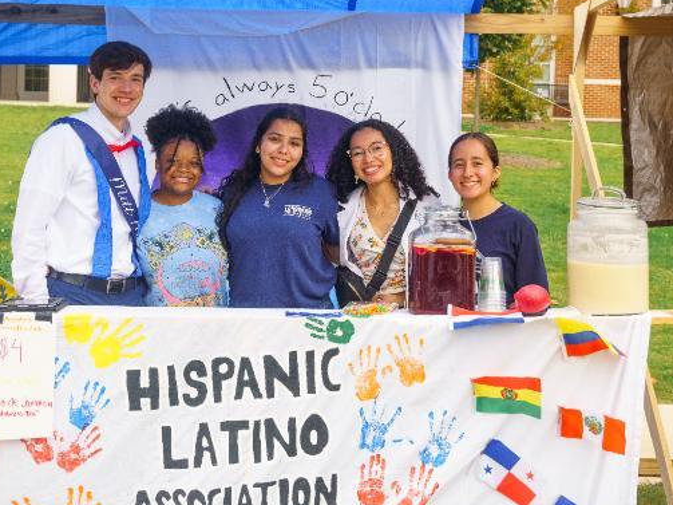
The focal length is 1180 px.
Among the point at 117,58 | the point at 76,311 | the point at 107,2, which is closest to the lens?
the point at 76,311

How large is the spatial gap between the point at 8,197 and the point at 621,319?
1018 cm

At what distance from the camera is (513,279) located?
383 centimetres

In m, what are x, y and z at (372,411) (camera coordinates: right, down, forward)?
(0.11, 0.47, 3.49)

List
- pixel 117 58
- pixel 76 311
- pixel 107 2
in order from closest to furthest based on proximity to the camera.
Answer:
1. pixel 76 311
2. pixel 117 58
3. pixel 107 2

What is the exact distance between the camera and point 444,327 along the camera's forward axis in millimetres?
3467

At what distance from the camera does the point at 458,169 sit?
3950mm

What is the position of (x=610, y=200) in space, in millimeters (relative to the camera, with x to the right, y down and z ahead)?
(824, -158, 3607)

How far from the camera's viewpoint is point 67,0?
521 cm

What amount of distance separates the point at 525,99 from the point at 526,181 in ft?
17.1

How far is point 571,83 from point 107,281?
7.16 ft

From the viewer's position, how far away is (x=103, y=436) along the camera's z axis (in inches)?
133

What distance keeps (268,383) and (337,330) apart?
0.84ft

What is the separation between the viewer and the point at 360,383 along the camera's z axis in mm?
3465

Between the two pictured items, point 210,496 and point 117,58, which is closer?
point 210,496

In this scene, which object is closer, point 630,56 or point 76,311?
point 76,311

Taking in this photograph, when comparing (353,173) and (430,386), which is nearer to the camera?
(430,386)

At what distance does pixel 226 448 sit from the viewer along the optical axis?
135 inches

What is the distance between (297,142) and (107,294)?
2.71ft

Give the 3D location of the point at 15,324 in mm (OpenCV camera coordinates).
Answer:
(-909, 205, 3317)

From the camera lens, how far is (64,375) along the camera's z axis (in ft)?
11.0

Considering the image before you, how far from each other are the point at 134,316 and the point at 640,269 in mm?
1499

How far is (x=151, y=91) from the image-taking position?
17.6ft
